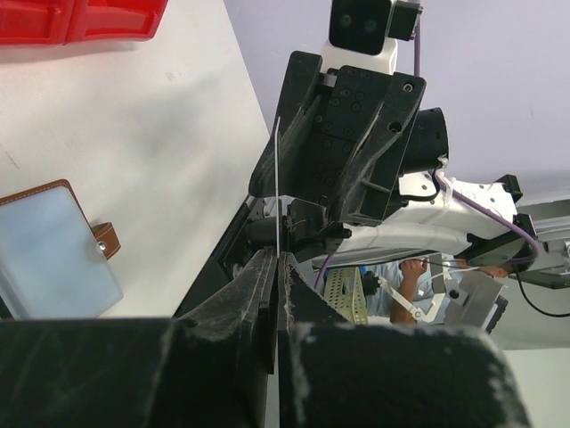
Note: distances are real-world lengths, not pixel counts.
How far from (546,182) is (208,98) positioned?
727 millimetres

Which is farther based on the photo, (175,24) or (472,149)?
(472,149)

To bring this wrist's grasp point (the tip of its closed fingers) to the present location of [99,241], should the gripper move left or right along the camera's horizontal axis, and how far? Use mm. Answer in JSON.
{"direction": "left", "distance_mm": 141}

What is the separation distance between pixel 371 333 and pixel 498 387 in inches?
0.45

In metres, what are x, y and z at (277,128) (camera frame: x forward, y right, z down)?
(0.212, -0.007, -0.054)

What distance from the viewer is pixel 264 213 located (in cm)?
60.7

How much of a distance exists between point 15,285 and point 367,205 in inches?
8.95

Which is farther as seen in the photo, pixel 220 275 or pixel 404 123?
pixel 220 275

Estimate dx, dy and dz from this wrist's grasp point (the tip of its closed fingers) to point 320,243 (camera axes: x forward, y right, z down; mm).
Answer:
(320, 47, 19)

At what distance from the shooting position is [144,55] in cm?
37.8

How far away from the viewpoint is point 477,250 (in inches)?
18.94

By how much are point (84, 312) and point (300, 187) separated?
181 millimetres

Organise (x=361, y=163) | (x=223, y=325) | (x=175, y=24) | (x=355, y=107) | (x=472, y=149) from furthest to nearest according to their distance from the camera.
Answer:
(x=472, y=149) > (x=175, y=24) > (x=355, y=107) > (x=361, y=163) > (x=223, y=325)

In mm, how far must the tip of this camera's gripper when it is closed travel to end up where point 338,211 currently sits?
46

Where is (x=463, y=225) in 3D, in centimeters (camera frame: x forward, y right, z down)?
(43.4, 21.9, 1.0)

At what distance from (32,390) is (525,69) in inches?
31.89

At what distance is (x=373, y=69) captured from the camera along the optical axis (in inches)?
9.84

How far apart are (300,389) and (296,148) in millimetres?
208

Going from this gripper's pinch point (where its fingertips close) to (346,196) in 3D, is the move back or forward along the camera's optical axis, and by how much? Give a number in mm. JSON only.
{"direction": "forward", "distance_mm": 33}

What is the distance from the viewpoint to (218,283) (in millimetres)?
443

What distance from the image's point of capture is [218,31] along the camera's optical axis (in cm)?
57.5

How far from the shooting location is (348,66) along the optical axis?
0.799 feet

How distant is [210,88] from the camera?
0.51 meters

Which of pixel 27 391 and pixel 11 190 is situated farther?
pixel 11 190

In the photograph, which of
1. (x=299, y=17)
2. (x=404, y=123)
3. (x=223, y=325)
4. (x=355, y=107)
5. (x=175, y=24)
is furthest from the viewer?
(x=299, y=17)

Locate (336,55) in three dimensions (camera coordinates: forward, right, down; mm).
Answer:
(253, 35, -118)

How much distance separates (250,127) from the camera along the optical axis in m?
0.64
